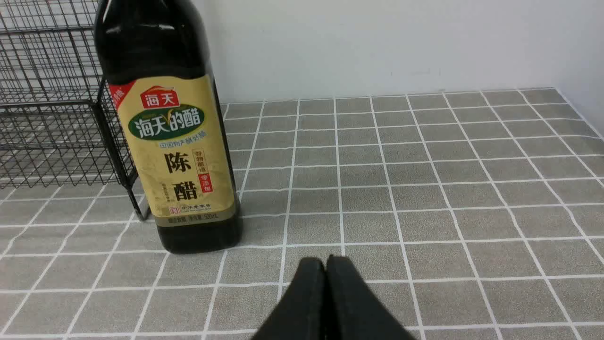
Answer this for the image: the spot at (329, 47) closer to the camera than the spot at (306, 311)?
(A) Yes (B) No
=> (B)
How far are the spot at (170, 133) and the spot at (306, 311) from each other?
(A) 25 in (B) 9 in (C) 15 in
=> (B)
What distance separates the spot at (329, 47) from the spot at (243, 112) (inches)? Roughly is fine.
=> 6 in
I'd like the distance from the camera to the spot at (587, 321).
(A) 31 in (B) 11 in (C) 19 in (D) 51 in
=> (B)
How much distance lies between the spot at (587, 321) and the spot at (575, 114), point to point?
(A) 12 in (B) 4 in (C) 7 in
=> (A)
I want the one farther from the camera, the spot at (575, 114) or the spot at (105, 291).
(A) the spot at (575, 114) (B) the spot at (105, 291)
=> (A)
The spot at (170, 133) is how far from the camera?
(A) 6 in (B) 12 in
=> (B)
